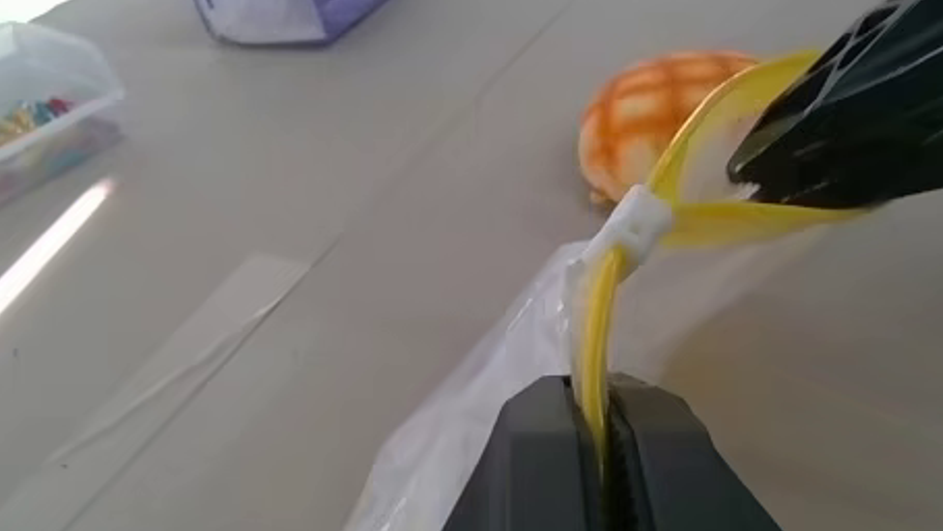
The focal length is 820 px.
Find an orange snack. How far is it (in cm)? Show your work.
Location: (645, 102)
Endpoints: (584, 175), (699, 52)
Size in pixels = sqrt((699 - 584)^2 + (175 - 52)^2) = 168 px
Actual size: about 6.8 cm
Depth = focal length * actual size / size in pixels = 820 * 6.8 / 168 = 33.2 cm
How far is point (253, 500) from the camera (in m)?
0.24
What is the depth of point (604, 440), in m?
0.08
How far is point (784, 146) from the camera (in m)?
0.14
